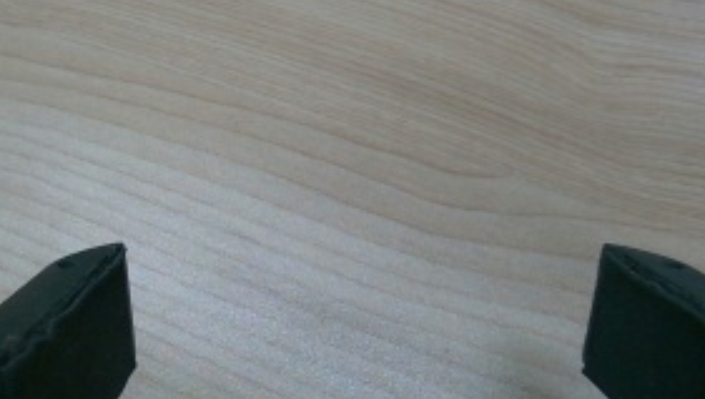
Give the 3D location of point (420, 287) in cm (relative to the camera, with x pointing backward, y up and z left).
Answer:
(-13.0, -2.1, -1.6)

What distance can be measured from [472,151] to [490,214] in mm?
19

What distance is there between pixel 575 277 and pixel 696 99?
66 mm

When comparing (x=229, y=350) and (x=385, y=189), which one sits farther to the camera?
(x=385, y=189)

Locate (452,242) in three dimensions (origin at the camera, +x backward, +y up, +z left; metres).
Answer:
(-0.135, -0.011, -0.024)

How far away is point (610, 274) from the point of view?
8.5cm

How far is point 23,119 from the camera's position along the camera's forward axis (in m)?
0.159

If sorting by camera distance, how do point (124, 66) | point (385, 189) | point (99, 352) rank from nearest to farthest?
point (99, 352), point (385, 189), point (124, 66)

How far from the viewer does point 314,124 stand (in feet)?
0.508

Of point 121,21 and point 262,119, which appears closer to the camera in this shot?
point 262,119

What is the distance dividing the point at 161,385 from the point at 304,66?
9.9 centimetres

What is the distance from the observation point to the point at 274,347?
0.123 meters

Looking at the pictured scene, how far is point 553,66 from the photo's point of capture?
0.163 m

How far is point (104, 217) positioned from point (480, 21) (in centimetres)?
12.5

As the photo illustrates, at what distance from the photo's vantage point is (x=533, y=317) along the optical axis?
12.5 centimetres

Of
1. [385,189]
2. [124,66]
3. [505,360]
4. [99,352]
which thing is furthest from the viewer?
[124,66]

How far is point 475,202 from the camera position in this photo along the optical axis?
0.141m

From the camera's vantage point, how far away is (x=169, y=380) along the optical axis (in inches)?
4.69

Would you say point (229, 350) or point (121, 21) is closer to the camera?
point (229, 350)

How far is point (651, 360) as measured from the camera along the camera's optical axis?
0.258 feet

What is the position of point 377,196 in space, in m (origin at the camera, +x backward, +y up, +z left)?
(-0.142, 0.000, -0.006)

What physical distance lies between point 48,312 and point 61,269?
0.014 meters

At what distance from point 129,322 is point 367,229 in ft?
0.214
